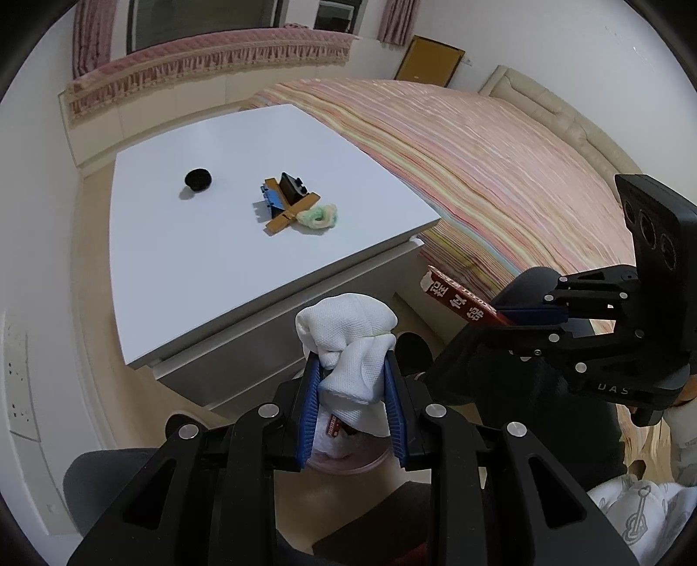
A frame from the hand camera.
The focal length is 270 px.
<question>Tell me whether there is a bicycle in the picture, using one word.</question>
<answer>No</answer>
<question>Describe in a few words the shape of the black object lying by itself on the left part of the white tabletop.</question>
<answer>Round</answer>
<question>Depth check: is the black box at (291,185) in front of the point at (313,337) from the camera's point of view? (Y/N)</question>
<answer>N.</answer>
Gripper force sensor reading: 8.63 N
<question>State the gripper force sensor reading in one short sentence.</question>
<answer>The gripper force sensor reads 8.63 N.</answer>
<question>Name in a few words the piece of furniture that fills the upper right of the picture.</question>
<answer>A bed</answer>
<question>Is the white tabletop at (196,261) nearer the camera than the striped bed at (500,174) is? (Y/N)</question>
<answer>Y.</answer>
